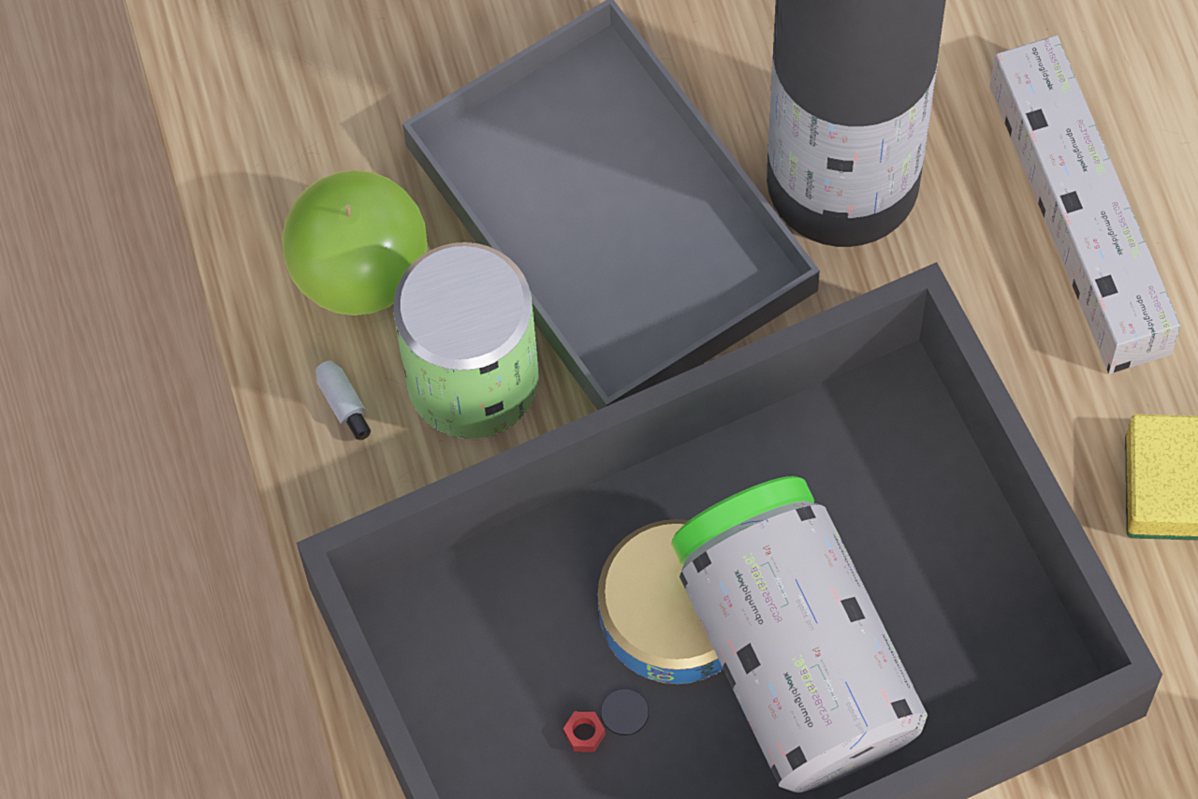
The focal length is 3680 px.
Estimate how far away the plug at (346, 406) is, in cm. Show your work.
Actual size ≈ 5.0 cm
Opposite edges: (322, 363), (365, 438)
Apparent size = √((365 - 322)² + (438 - 363)²) = 86 px
Distance = focal length × actual size / apparent size = 3680 × 5.0 / 86 = 214.0 cm
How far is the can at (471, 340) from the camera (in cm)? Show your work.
Actual size ≈ 7.3 cm
Opposite edges: (400, 347), (535, 334)
Apparent size = √((535 - 400)² + (347 - 334)²) = 136 px
Distance = focal length × actual size / apparent size = 3680 × 7.3 / 136 = 197.5 cm
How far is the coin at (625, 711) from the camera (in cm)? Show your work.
Actual size ≈ 2.5 cm
Opposite edges: (601, 711), (648, 711)
Apparent size = 648 - 601 = 47 px
Distance = focal length × actual size / apparent size = 3680 × 2.5 / 47 = 195.7 cm
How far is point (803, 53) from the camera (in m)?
1.90
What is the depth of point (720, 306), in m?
2.08
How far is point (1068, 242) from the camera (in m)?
2.06
